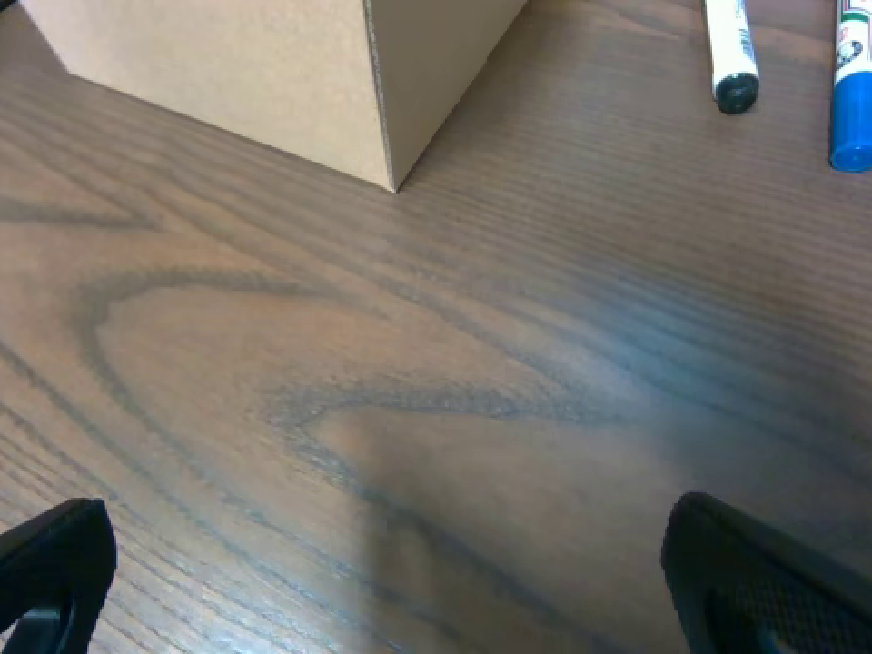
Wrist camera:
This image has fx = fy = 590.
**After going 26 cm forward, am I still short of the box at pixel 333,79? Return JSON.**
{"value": false}

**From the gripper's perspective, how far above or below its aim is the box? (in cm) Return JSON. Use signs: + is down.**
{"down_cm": -6}

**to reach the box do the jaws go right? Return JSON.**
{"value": false}

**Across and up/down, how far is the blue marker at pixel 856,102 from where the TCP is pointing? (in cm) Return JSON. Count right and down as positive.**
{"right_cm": 18, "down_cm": -6}

